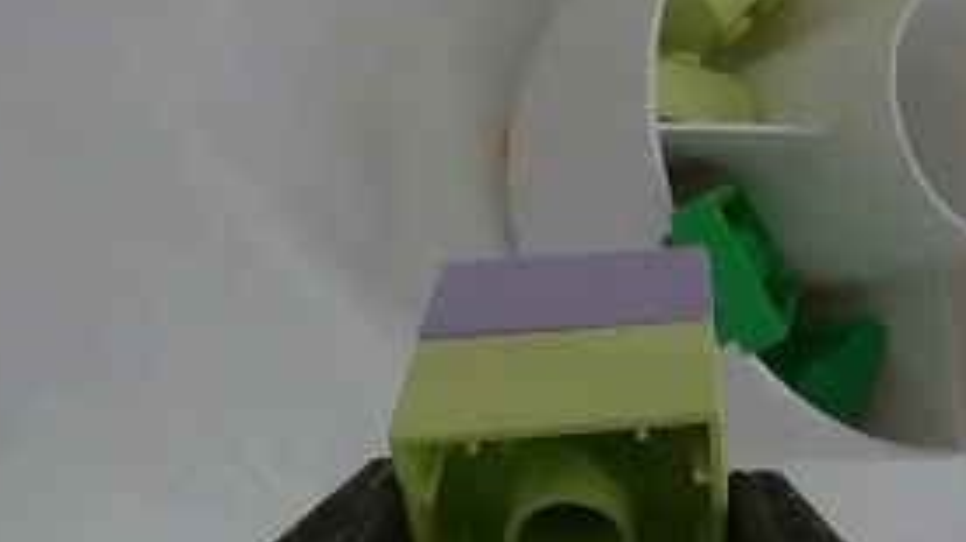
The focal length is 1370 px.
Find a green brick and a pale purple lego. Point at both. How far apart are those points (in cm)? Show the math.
Green brick: at (558, 456), depth ≈ 13.6 cm
Pale purple lego: at (635, 288), depth ≈ 15.2 cm
Offset in the image plane ≈ 1.9 cm
Depth offset = 15.2 − 13.6 = 1.6 cm
Straight-line distance = √(offset in the image plane² + depth offset²) = √(1.9² + 1.6²) = 2.5 cm
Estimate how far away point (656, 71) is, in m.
0.30
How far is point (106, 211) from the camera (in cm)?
31.3
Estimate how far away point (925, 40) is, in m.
0.32
